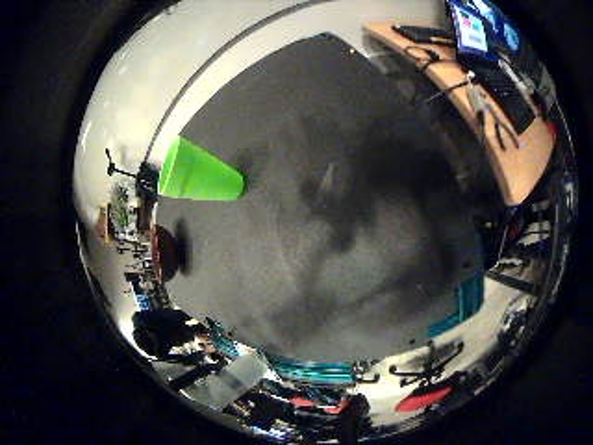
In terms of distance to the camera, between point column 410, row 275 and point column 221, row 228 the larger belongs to point column 221, row 228.
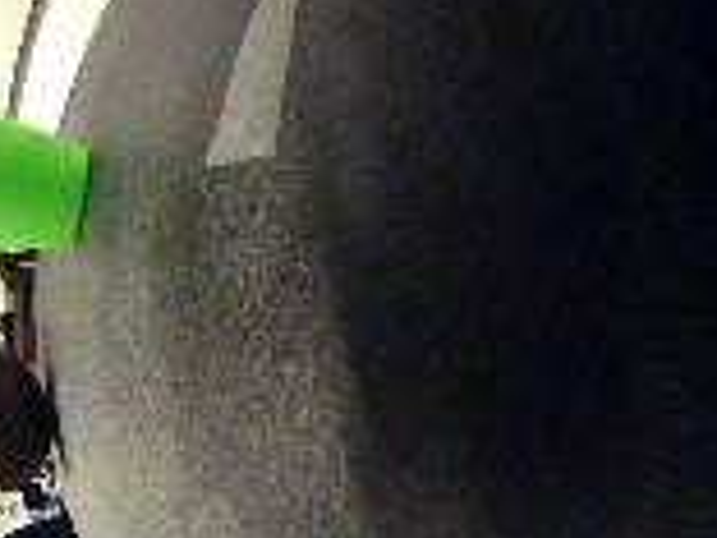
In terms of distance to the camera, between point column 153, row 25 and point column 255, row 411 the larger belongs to point column 153, row 25.
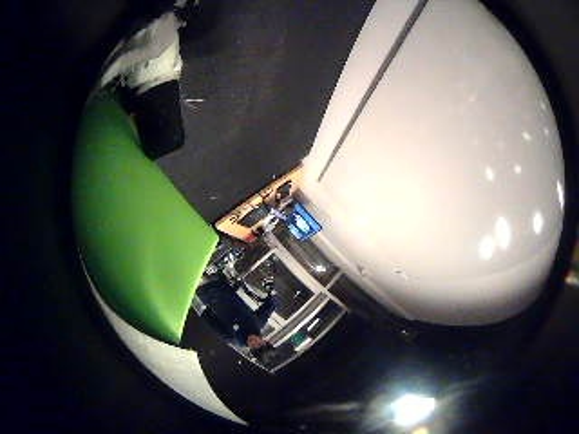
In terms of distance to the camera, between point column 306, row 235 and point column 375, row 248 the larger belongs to point column 306, row 235.
